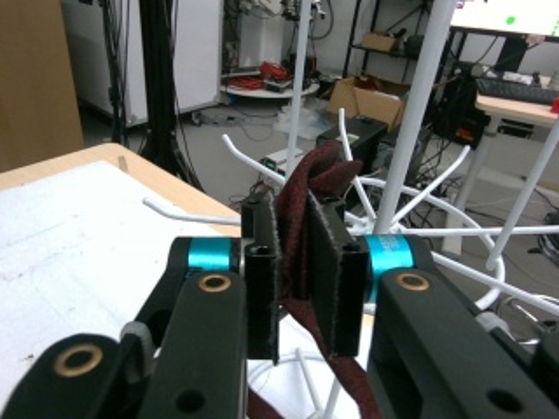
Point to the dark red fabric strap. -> (x=303, y=220)
